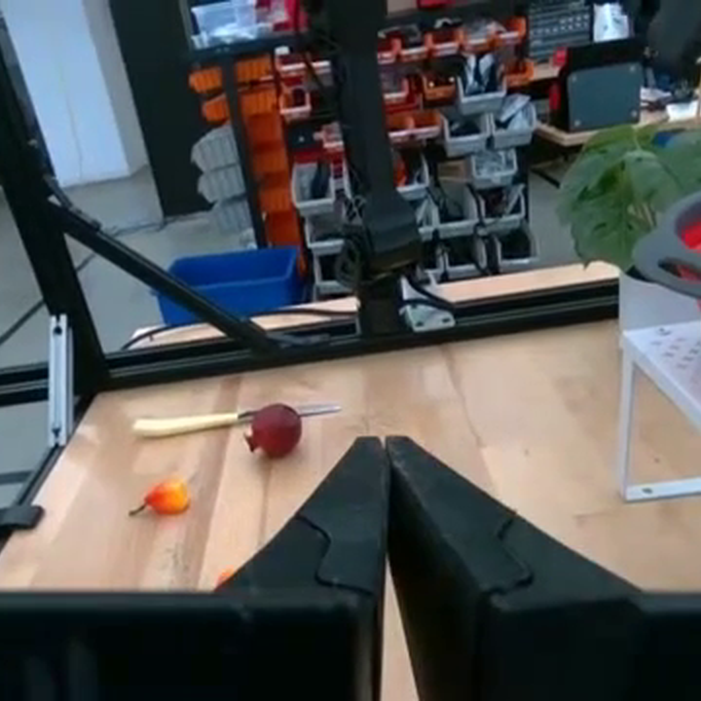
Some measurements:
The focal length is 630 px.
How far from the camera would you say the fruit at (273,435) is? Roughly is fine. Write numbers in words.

five hundred seventy-five millimetres

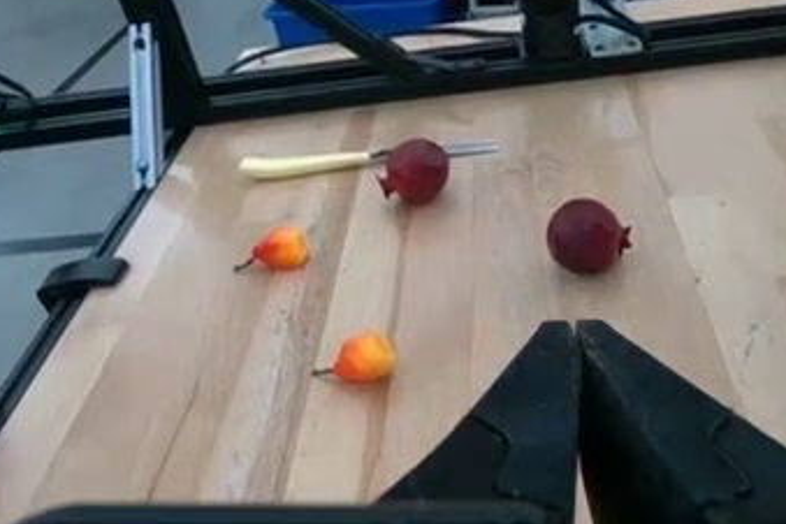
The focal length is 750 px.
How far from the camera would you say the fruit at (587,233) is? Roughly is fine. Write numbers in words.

four hundred sixty-three millimetres

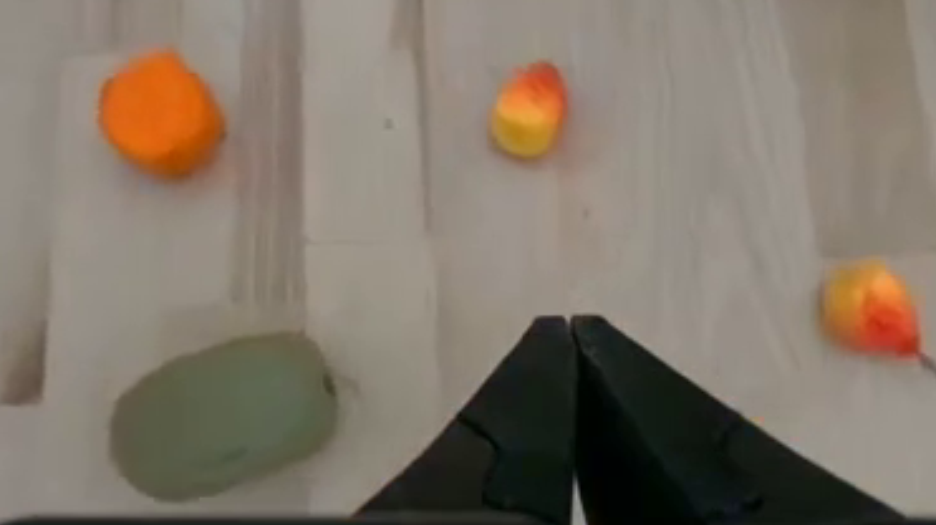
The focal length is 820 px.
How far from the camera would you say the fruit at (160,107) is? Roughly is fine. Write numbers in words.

two hundred seventy-eight millimetres

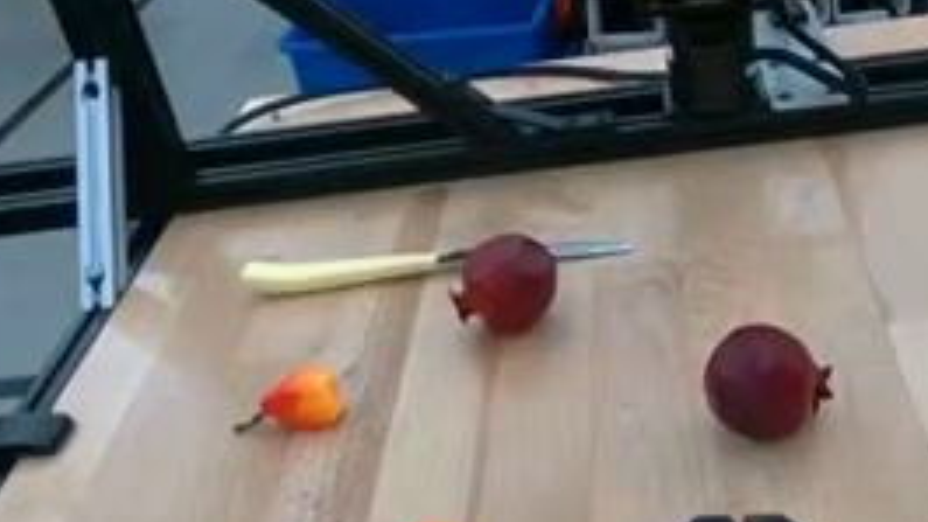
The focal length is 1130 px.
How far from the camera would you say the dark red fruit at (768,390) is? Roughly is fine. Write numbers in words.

four hundred sixty-three millimetres

